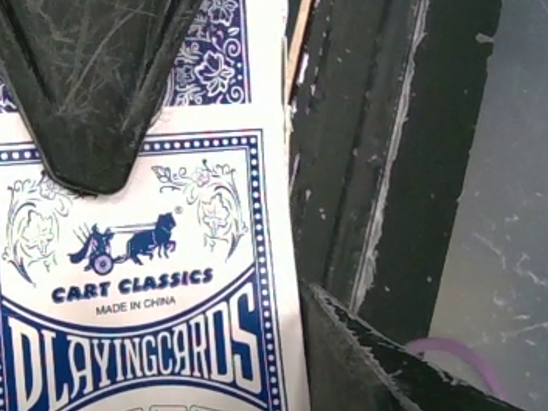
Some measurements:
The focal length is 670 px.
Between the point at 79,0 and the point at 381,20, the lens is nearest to the point at 79,0.
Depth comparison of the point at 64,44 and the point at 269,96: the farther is the point at 269,96.
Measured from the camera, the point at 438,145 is 0.40 m away.
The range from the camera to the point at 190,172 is 0.12 m.
